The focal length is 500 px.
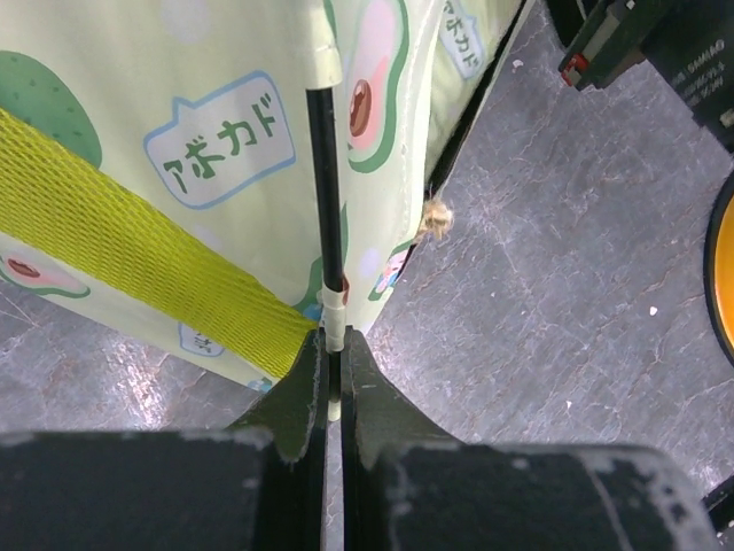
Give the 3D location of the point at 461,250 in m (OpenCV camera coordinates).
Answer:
(0.060, -0.016, 0.321)

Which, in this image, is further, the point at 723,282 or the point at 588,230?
the point at 723,282

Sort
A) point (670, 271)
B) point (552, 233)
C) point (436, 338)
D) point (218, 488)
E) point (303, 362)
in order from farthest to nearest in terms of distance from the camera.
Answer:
point (670, 271)
point (552, 233)
point (436, 338)
point (303, 362)
point (218, 488)

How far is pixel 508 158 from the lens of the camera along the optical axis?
0.334 m

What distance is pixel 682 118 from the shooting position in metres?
0.386

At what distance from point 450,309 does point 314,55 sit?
24.8cm

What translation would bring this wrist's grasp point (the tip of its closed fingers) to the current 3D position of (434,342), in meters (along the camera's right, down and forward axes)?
(0.051, 0.023, 0.165)

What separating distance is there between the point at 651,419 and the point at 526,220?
0.178 metres

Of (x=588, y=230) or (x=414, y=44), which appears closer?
(x=414, y=44)

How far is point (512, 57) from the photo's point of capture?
336mm

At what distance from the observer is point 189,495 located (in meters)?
0.030

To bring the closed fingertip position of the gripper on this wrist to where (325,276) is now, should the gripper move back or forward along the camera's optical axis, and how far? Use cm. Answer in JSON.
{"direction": "back", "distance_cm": 3.9}

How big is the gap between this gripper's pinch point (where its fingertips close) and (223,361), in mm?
108

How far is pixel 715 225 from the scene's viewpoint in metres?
0.391

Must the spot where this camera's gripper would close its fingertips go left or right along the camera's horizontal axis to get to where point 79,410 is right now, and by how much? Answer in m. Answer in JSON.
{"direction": "left", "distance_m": 0.139}

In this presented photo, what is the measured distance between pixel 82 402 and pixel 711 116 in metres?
0.306

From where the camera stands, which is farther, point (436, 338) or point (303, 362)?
point (436, 338)

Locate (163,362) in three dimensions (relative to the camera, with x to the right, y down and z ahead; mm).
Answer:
(-110, 47, 261)

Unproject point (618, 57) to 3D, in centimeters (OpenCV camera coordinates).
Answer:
(9.8, -8.5, 19.7)

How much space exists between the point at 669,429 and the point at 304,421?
1.278 feet

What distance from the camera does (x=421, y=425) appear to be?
3.16 inches

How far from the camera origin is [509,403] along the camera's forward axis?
332 millimetres

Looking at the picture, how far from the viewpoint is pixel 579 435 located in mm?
350

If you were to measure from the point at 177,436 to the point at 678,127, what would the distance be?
17.59 inches

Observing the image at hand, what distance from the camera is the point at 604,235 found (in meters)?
0.359

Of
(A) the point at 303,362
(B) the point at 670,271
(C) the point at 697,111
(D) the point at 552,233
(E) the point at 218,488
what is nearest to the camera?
(E) the point at 218,488

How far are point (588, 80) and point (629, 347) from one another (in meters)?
0.220
